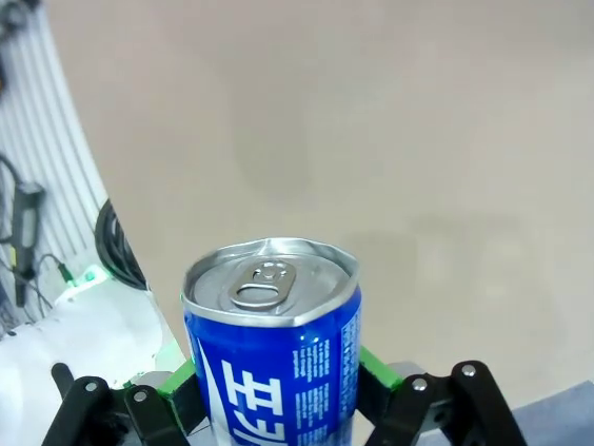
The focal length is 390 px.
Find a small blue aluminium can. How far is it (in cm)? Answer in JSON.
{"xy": [273, 305], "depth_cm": 9.1}
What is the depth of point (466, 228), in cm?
24.7
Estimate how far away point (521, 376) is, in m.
0.249
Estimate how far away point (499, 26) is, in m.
0.210
